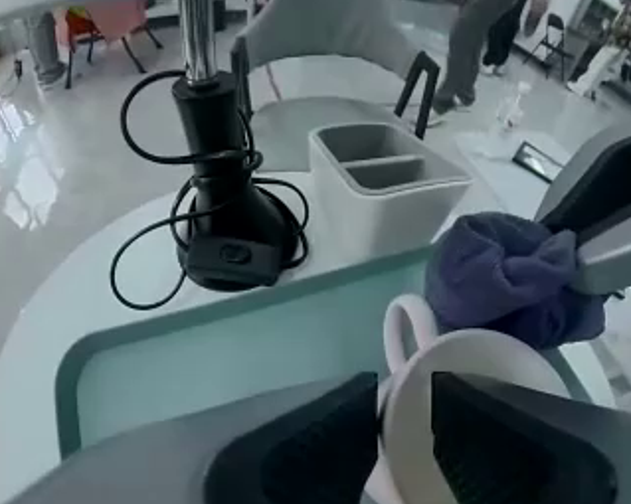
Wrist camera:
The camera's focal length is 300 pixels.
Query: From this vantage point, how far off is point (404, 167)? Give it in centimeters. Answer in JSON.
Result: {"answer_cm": 23.1}
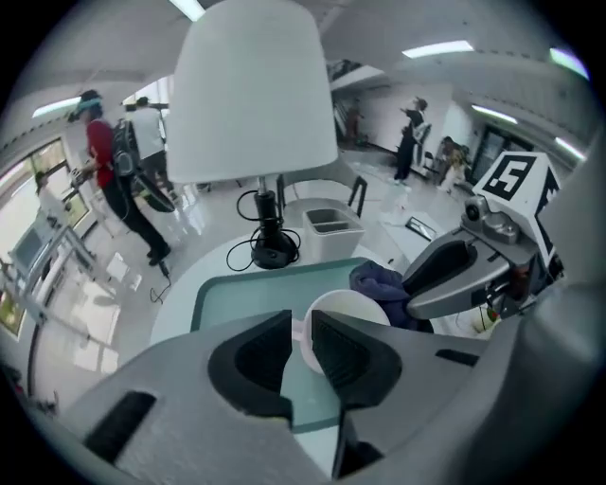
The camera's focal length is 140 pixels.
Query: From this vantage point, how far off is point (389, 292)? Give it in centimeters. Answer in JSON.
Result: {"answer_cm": 11.9}
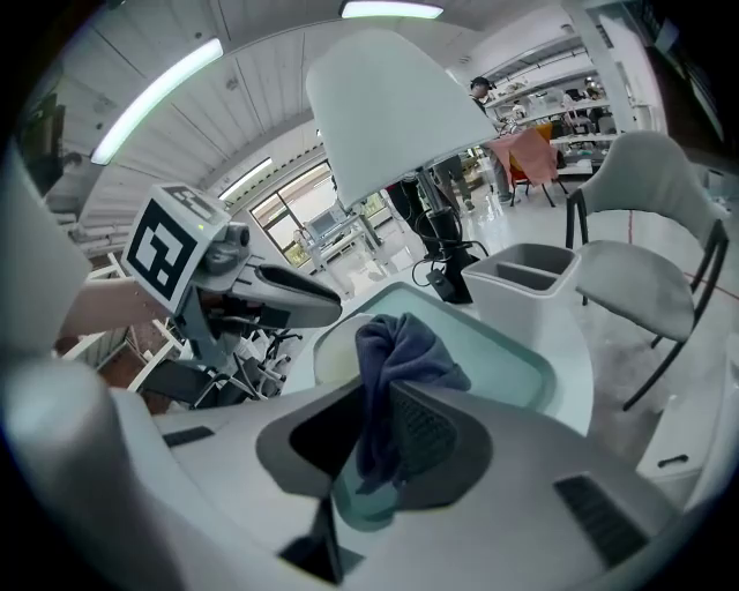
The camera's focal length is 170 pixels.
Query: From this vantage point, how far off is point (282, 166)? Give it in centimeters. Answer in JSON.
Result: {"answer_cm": 336.8}
